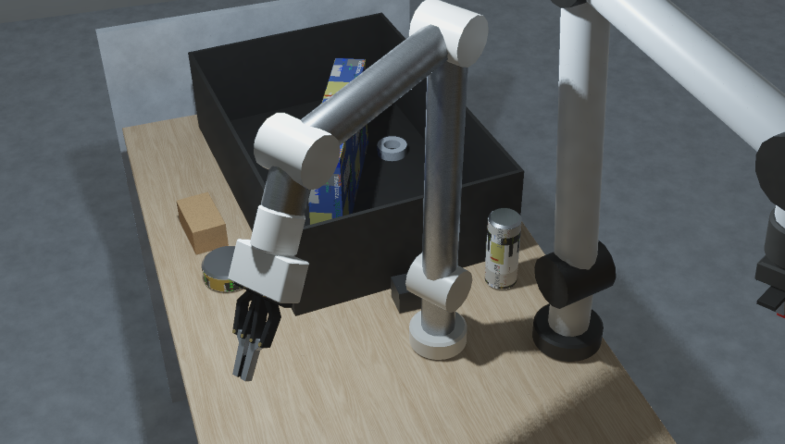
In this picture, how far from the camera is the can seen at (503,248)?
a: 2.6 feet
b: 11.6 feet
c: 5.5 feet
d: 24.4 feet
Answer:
c
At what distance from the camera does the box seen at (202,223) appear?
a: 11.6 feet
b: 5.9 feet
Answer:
b
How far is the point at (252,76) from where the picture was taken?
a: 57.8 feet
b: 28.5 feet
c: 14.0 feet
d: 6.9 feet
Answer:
d
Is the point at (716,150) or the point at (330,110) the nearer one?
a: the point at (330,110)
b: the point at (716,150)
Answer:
a
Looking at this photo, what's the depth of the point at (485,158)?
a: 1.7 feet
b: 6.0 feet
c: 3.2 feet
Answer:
b
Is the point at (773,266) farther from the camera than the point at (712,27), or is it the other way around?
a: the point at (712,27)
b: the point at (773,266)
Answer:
a
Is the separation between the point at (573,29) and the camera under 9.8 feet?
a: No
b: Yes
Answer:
b
